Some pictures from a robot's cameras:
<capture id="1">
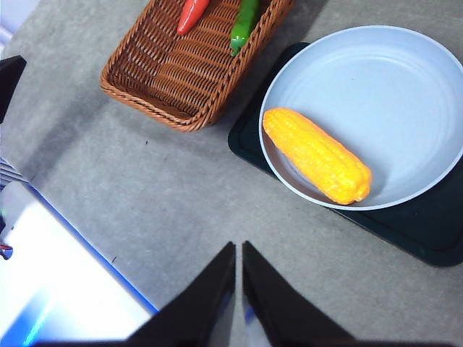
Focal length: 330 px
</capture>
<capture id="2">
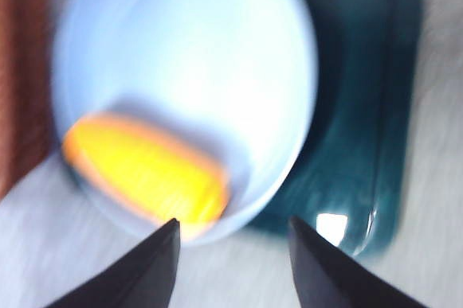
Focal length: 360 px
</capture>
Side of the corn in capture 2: left.
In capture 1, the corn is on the right.
